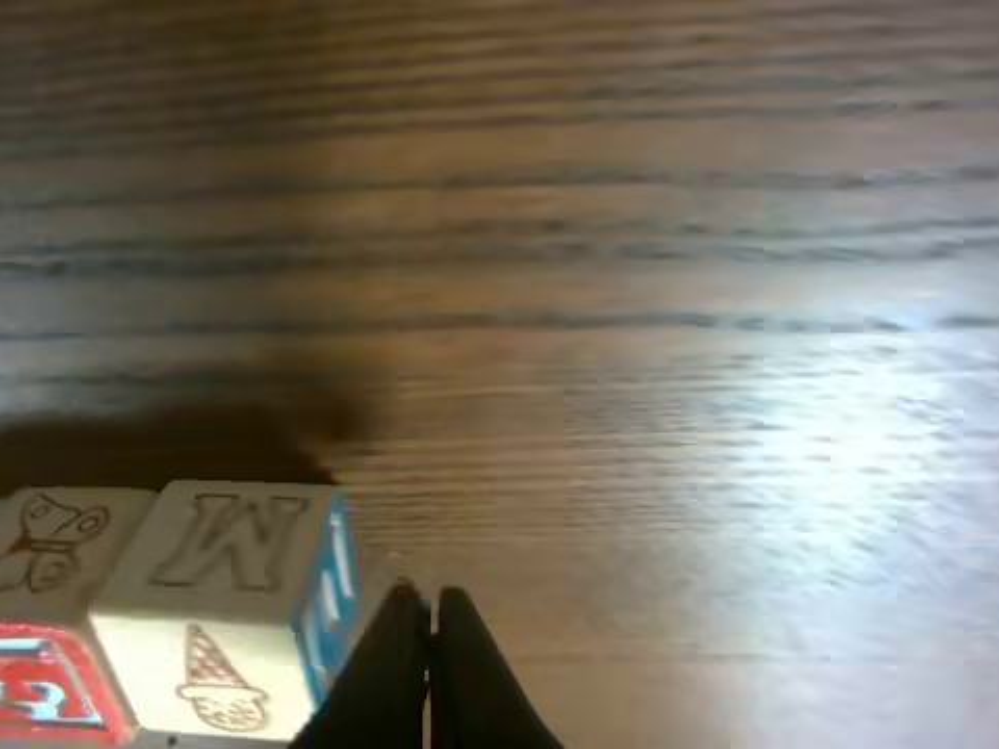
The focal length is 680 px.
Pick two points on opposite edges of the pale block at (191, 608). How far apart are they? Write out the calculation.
Actual span: about 4.0 cm
Edge pixels: (94, 604), (354, 615)
Span in pixels = sqrt((354 - 94)^2 + (615 - 604)^2) = 260 px
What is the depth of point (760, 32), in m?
0.076
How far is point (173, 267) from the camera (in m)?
0.099
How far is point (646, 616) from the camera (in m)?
0.126
